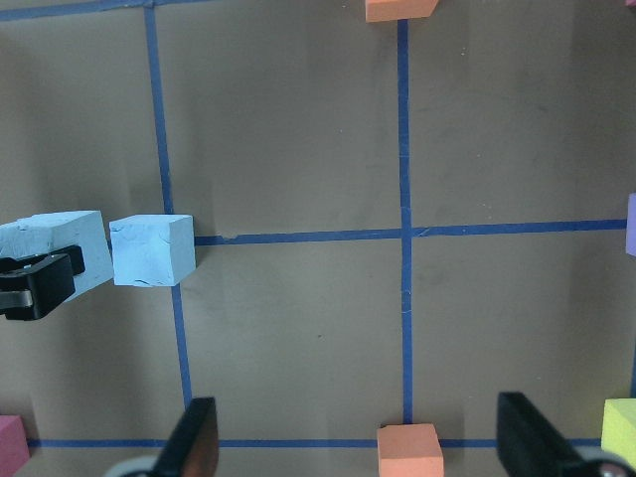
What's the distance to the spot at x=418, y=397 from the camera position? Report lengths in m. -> Maybe 0.499 metres.
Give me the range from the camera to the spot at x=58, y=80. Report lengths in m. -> 0.463 metres or so.
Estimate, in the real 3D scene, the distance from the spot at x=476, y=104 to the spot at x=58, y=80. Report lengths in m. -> It comes to 0.413 metres.
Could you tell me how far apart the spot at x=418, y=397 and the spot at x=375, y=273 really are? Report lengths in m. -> About 0.146 metres, straight-line.
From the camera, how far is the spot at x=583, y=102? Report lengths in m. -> Approximately 0.429 metres.
